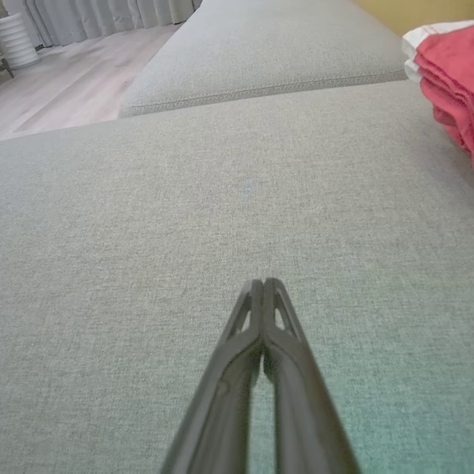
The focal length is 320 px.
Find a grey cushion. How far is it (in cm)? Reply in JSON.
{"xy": [254, 48], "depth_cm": 58.6}
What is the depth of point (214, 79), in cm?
54.4
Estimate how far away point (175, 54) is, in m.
0.66
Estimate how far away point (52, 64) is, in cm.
252.0
